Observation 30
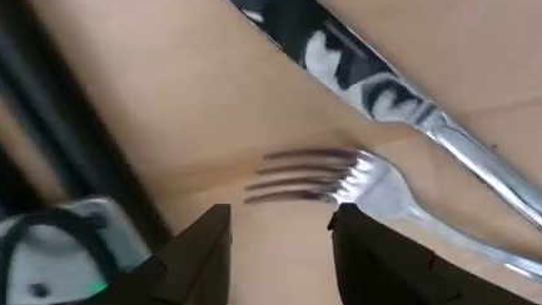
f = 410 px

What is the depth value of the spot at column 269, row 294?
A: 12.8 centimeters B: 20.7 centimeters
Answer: B
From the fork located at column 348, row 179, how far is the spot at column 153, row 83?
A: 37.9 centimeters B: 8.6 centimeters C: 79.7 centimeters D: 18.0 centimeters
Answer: B
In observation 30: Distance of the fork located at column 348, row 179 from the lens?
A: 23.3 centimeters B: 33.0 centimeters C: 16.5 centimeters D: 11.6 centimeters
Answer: C
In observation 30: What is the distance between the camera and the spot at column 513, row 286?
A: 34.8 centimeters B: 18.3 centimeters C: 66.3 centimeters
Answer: B
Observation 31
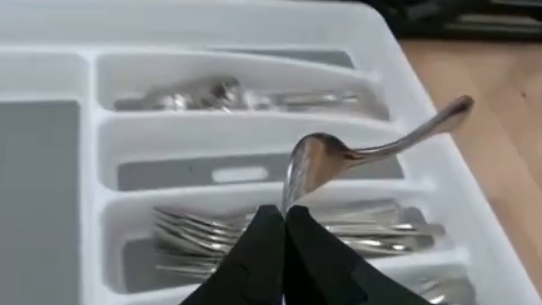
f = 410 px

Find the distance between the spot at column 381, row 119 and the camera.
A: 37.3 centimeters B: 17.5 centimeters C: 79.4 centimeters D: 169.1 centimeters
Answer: A
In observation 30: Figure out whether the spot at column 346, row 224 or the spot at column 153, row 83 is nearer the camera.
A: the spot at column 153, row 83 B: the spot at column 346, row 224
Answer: B
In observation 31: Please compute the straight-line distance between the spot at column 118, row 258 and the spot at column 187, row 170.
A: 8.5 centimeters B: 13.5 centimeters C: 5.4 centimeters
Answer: A
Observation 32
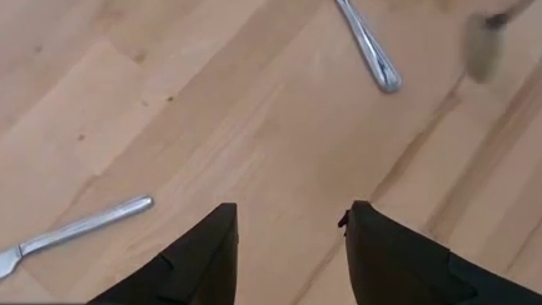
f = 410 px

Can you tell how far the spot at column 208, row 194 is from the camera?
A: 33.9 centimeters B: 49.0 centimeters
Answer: A
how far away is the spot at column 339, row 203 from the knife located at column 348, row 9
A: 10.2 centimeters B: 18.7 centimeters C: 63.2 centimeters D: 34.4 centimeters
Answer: B
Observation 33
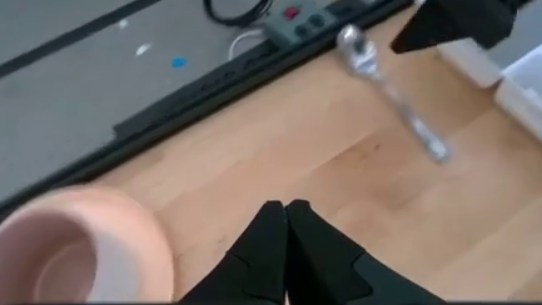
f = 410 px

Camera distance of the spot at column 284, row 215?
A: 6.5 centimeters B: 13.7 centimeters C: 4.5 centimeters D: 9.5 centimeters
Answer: D
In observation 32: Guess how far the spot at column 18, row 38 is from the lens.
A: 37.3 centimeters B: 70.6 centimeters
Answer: A
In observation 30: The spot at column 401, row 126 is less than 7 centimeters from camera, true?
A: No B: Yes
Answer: A
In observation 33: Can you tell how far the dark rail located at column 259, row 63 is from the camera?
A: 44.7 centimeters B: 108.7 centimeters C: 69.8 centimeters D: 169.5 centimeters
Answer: A
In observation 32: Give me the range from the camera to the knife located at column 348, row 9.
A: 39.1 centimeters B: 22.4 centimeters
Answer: A
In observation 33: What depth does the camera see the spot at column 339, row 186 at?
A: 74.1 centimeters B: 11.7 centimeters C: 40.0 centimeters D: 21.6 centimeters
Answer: C
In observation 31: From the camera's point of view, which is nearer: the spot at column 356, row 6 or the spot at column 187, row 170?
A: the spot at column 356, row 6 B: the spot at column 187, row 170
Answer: B
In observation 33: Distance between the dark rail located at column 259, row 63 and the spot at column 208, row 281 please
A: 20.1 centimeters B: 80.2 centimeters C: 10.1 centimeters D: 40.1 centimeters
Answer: D
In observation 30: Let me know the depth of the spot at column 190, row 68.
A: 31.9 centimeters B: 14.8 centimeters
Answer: B
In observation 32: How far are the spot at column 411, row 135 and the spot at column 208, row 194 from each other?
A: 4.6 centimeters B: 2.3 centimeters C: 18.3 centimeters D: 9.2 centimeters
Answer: C
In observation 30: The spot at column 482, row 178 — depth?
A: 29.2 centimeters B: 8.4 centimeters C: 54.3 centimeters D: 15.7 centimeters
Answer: D
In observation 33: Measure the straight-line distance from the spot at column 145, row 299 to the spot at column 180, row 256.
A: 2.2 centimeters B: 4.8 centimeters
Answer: B
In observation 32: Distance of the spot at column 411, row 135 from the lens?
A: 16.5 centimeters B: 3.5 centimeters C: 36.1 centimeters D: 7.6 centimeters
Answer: C
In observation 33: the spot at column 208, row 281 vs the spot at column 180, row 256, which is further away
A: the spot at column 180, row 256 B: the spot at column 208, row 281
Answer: A
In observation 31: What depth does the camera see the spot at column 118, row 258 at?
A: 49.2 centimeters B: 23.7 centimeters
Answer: B
